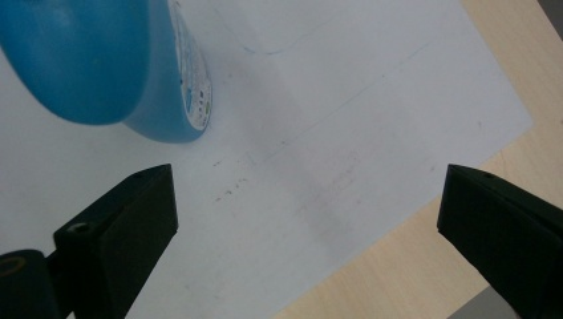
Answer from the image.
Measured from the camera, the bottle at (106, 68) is 4.0 in away.
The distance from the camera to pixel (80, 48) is 3.7 in.
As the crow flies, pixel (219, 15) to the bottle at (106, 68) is 7.3 in.
